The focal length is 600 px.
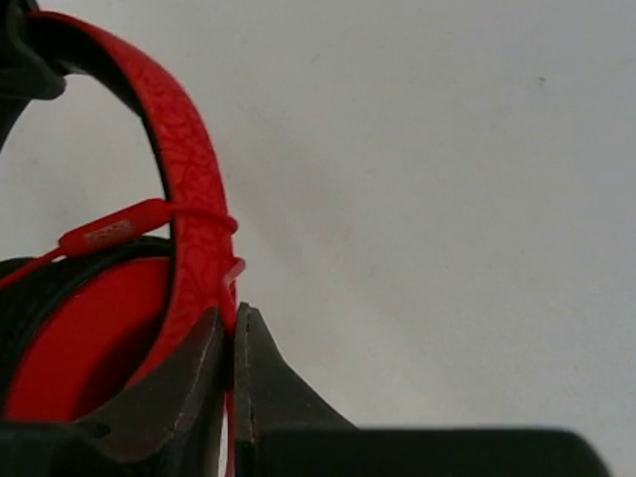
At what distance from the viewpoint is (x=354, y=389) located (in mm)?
408

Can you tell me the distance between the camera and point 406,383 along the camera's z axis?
1.355 ft

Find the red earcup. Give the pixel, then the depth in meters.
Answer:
[84,336], 0.171 meters

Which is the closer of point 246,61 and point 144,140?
point 144,140

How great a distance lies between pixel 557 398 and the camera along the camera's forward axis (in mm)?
418

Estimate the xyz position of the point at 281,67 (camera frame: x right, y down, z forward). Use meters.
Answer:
(-0.032, -0.149, 0.520)

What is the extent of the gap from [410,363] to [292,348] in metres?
0.083

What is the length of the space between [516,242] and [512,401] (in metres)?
0.121

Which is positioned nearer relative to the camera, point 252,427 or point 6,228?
point 252,427

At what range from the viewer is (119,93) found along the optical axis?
0.209 metres

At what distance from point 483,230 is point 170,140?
331 millimetres

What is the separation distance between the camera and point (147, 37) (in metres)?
0.524

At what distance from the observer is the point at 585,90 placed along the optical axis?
20.97 inches

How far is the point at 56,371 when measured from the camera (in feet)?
0.541

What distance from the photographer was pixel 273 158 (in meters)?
0.480

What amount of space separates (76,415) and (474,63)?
472 mm

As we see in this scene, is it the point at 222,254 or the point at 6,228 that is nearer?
the point at 222,254

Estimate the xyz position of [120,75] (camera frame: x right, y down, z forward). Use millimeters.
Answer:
(-69, -57, 203)
